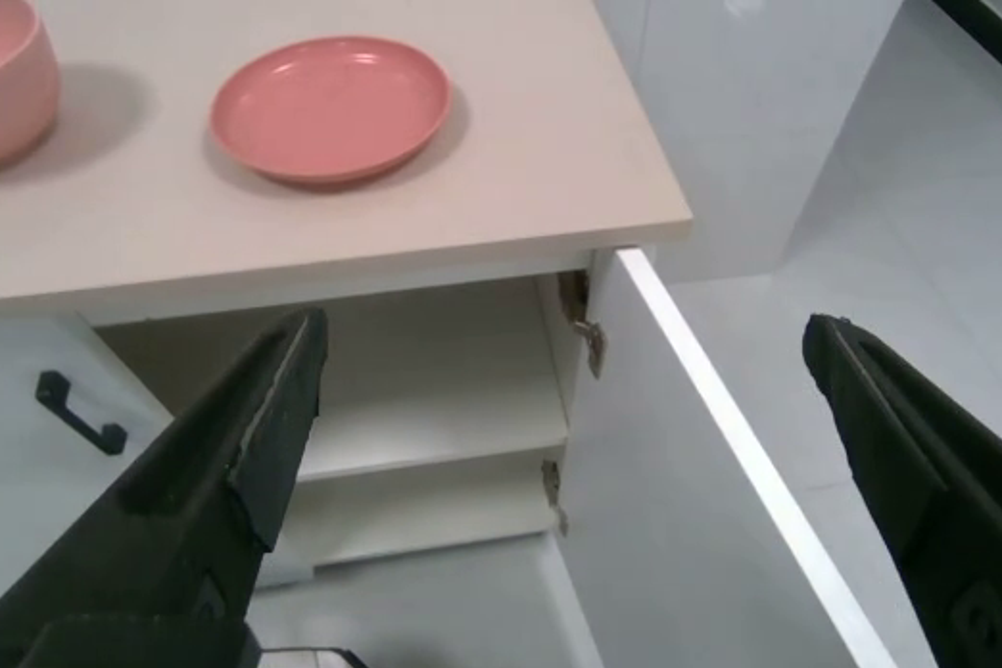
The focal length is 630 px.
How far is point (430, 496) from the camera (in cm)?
99.5
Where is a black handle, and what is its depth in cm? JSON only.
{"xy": [54, 384], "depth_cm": 46.2}
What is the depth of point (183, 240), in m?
0.410
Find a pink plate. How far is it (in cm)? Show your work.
Location: (327, 112)
Opposite edges: (214, 109), (448, 109)
Size in pixels = 448 − 214 = 234 px
Real size ≈ 17.4 cm
Distance = focal length × real size / size in pixels = 630 × 17.4 / 234 = 46.8 cm
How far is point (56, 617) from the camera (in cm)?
6.1
